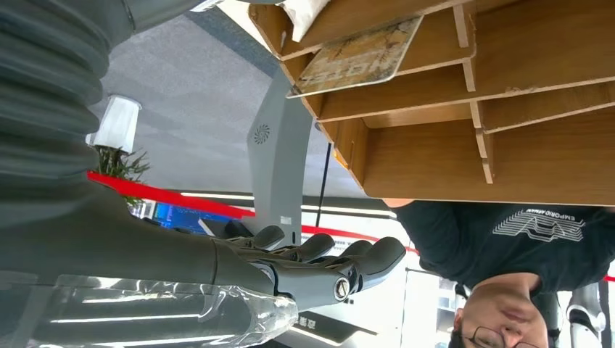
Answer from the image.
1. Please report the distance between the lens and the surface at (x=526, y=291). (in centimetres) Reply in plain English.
The z-distance from the camera to the surface at (x=526, y=291) is 72.7 cm.
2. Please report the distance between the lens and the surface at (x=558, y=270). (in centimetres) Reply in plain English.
The z-distance from the camera to the surface at (x=558, y=270) is 76.4 cm.
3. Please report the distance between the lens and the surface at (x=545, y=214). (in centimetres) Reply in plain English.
The z-distance from the camera to the surface at (x=545, y=214) is 72.8 cm.
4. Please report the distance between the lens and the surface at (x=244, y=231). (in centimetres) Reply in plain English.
The z-distance from the camera to the surface at (x=244, y=231) is 127.1 cm.
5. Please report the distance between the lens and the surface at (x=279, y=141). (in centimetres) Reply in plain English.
The z-distance from the camera to the surface at (x=279, y=141) is 134.5 cm.
